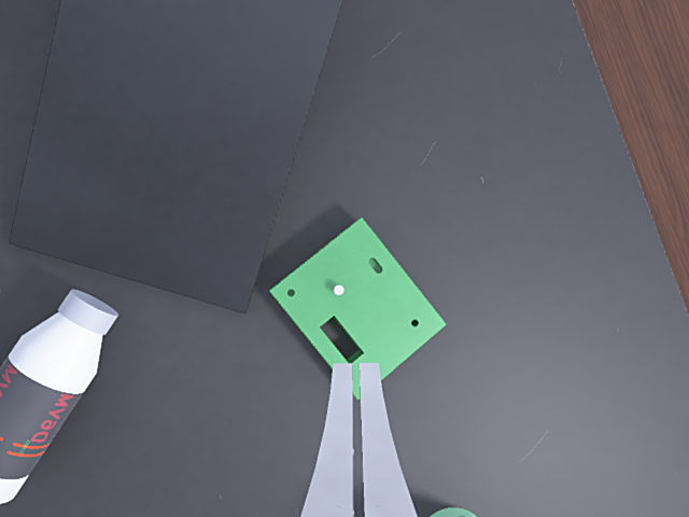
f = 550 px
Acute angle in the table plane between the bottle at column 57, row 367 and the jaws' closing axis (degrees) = 57
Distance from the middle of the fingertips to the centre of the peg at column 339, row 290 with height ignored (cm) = 3
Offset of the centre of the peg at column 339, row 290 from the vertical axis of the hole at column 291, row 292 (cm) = 3
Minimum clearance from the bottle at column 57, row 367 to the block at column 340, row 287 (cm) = 9
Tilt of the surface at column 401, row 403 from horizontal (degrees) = 0
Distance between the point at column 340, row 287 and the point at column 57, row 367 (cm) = 17
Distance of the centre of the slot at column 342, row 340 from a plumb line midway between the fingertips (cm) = 3
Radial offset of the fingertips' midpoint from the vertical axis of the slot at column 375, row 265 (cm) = 6
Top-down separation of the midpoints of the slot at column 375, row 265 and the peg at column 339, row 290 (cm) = 3
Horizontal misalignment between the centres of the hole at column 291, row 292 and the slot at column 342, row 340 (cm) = 4
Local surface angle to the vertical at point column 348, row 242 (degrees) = 90
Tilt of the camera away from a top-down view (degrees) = 9
